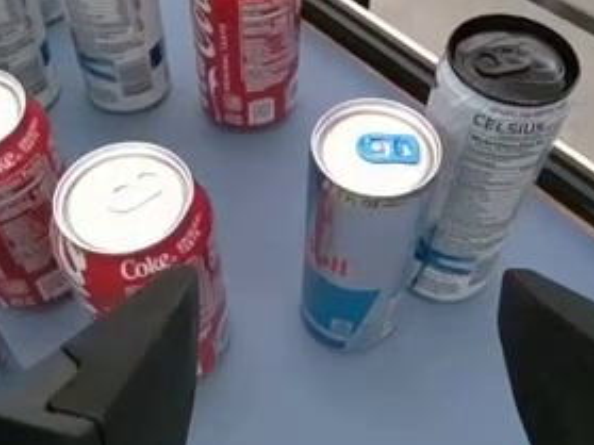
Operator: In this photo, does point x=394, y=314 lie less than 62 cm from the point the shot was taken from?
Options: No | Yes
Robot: Yes
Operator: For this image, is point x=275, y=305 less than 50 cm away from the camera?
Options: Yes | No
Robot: Yes
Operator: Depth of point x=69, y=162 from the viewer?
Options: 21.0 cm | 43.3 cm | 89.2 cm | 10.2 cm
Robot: 43.3 cm
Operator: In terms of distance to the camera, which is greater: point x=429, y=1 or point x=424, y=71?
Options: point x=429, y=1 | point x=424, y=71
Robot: point x=429, y=1
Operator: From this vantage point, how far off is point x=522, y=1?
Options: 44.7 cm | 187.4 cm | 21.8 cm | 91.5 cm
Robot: 187.4 cm
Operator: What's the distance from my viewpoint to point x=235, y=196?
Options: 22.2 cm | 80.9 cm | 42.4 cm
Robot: 42.4 cm
